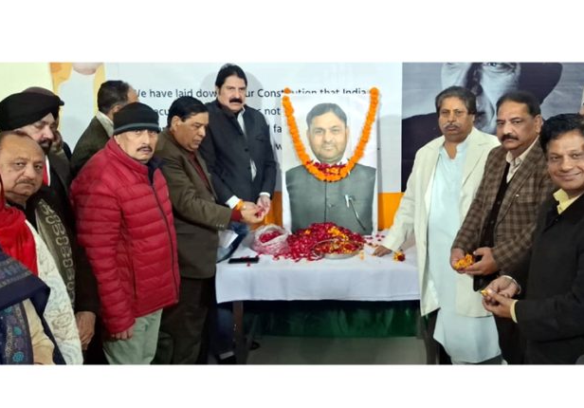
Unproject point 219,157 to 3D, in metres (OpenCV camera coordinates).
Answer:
(-0.33, -0.21, 3.05)

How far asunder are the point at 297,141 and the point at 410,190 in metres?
0.56

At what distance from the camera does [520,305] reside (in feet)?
9.73

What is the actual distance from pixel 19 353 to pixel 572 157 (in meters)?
2.41

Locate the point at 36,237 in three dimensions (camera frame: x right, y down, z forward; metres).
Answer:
(-1.06, 0.14, 2.79)

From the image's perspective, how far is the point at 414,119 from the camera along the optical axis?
304cm

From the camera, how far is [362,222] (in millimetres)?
3118

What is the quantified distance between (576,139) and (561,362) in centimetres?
97

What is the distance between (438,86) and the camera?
9.89ft

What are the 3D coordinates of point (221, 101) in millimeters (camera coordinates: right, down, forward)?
(-315, -459, 3021)

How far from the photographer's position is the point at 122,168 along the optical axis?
2.91 metres

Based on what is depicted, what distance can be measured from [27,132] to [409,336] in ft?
6.36

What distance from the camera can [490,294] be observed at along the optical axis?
120 inches

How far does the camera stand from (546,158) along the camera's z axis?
291cm

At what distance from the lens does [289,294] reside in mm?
3116

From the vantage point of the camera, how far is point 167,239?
2.99 metres

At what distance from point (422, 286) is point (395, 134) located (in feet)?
2.30

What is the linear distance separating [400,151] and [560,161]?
0.67 m
